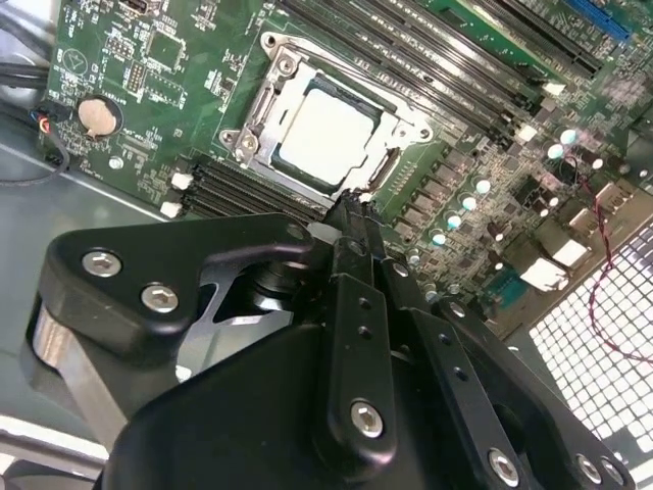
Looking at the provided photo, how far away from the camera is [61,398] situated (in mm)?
77

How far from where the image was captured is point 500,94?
0.681 ft

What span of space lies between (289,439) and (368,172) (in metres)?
0.183

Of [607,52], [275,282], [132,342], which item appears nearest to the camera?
[132,342]

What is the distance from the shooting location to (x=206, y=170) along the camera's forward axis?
0.231m

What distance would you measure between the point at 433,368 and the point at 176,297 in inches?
2.05

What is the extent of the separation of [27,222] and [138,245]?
0.161 metres

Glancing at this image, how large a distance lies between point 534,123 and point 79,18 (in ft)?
0.757

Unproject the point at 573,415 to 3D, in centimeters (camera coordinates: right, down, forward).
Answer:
(5.6, 3.9, 9.0)

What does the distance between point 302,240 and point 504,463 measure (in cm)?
6.9

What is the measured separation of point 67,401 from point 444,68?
205 mm

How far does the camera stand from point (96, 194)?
0.775ft

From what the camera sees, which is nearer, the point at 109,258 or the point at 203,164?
the point at 109,258

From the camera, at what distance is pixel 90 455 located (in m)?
0.132

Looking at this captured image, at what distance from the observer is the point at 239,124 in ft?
0.730

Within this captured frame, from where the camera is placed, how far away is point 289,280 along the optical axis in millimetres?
109

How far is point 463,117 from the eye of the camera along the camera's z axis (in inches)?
8.48

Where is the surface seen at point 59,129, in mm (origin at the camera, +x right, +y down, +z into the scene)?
(-150, -64, 226)

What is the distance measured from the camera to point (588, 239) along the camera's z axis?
0.233 meters

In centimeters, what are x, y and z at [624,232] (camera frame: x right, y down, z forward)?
(16.1, -0.6, 21.5)

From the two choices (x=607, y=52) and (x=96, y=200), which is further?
(x=96, y=200)

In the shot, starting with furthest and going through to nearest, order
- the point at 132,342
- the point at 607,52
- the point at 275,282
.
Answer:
the point at 607,52
the point at 275,282
the point at 132,342

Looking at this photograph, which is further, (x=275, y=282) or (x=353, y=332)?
(x=275, y=282)
